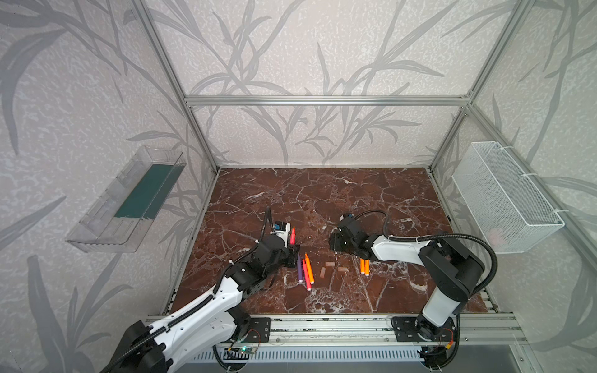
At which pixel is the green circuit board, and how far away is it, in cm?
(243, 352), 71.9 cm
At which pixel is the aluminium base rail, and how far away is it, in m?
(316, 330), 0.766 m
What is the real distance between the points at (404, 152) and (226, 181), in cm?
94.6
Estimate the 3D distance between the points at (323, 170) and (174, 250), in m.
0.78
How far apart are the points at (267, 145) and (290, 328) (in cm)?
81.7
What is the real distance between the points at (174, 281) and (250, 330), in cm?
39.4
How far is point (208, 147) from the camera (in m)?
1.15
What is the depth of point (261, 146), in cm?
117.8
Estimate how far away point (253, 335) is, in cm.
73.7
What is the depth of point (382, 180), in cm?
118.9
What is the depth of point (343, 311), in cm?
79.2
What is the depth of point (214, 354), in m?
0.70
